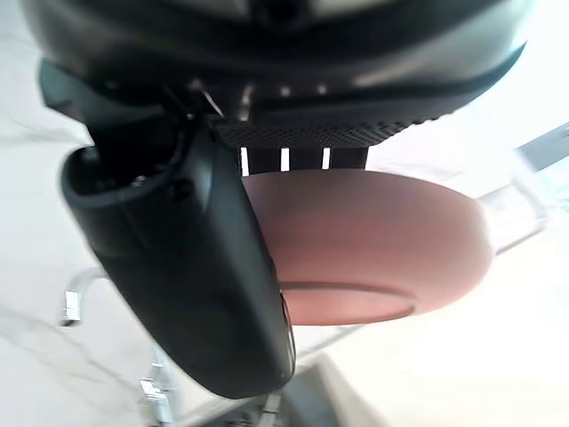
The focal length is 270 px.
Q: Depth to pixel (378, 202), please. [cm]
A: 9.0
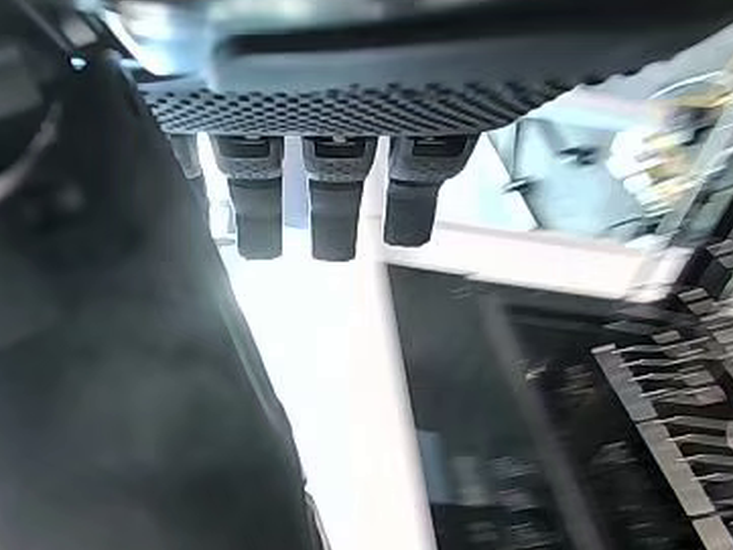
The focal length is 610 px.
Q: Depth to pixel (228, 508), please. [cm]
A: 6.4
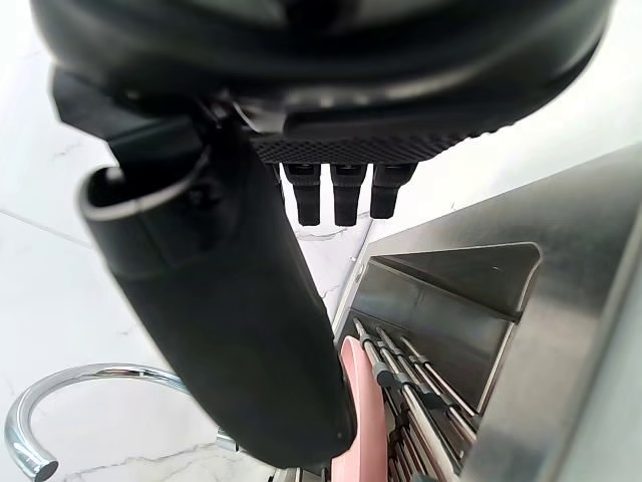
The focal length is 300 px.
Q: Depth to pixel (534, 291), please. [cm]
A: 6.8
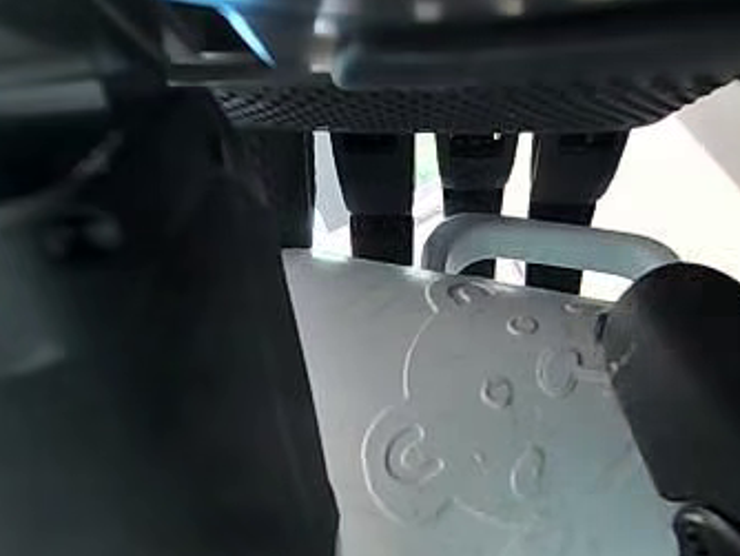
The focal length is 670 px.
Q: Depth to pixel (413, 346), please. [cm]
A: 10.2
